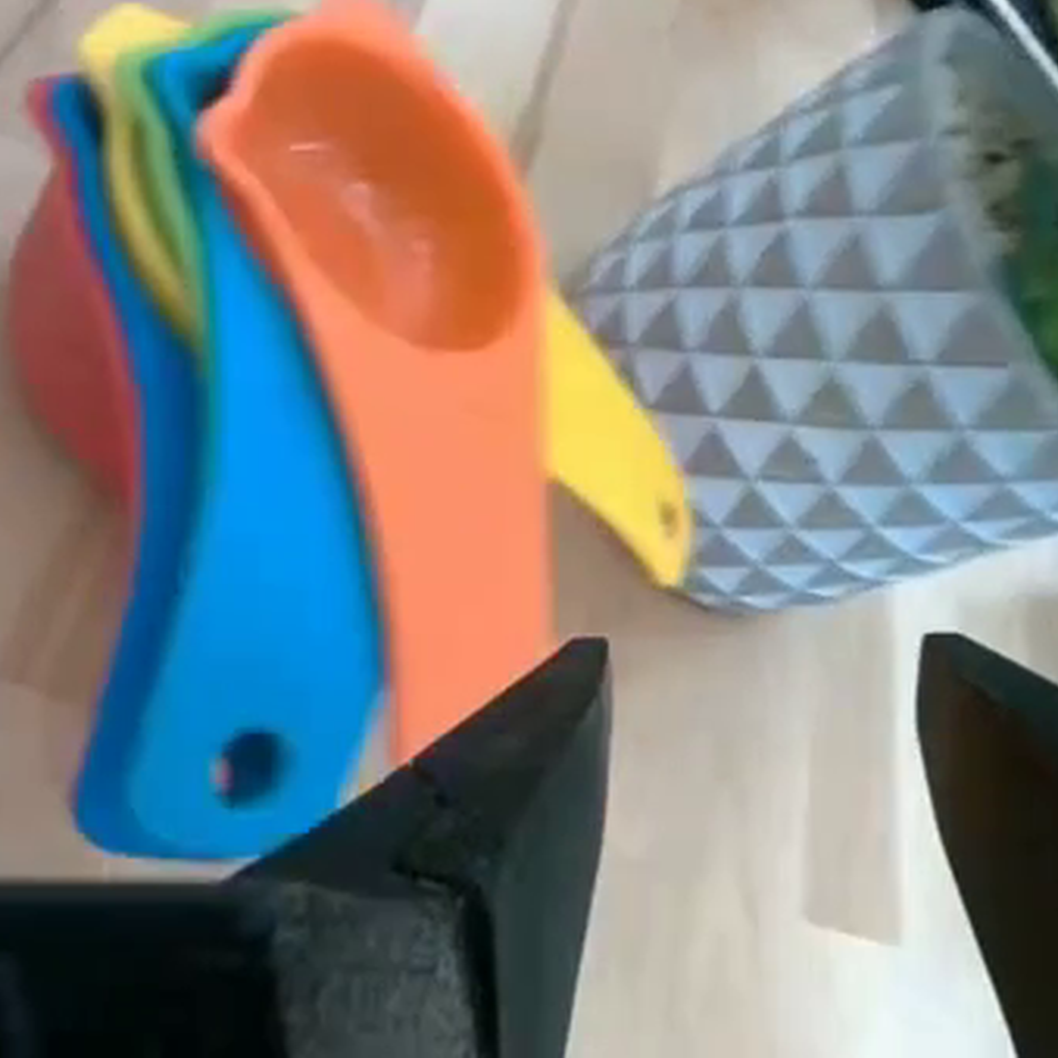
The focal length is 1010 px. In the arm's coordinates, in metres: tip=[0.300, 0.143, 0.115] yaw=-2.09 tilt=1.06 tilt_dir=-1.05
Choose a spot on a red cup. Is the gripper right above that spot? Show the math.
Red cup: pixel (57, 329)
Where the gripper would land: (284, 821)
Error right in the picture: about -0.063 m
Error up in the picture: about 0.066 m
Picture right, in the arm's axes = (cos(yaw), sin(yaw)) = (cos(-2.09), sin(-2.09)) = (-0.496, -0.868)
Picture up, in the arm's axes = (-sin(yaw), cos(yaw)) = (0.868, -0.496)
Move = error right * picture right + error up * picture up = -0.063 * (-0.496, -0.868) + 0.066 * (0.868, -0.496) = (0.089, 0.022) m
New position = tip + move = (0.300, 0.143) + (0.089, 0.022) = (0.389, 0.165) m
Length of the move = sqrt(0.089^2 + 0.022^2) = 0.092 m
Lined up (within 0.02 m)? 0.092 >= 0.02, so no
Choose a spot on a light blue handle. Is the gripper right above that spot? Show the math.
Light blue handle: pixel (223, 610)
Where the gripper would land: (284, 821)
Error right in the picture: about -0.040 m
Error up in the picture: about 0.012 m
Picture right, in the arm's axes = (cos(yaw), sin(yaw)) = (cos(-2.09), sin(-2.09)) = (-0.496, -0.868)
Picture up, in the arm's axes = (-sin(yaw), cos(yaw)) = (0.868, -0.496)
Move = error right * picture right + error up * picture up = -0.040 * (-0.496, -0.868) + 0.012 * (0.868, -0.496) = (0.030, 0.029) m
New position = tip + move = (0.300, 0.143) + (0.030, 0.029) = (0.330, 0.172) m
Length of the move = sqrt(0.030^2 + 0.029^2) = 0.042 m
Lined up (within 0.02 m)? 0.042 >= 0.02, so no
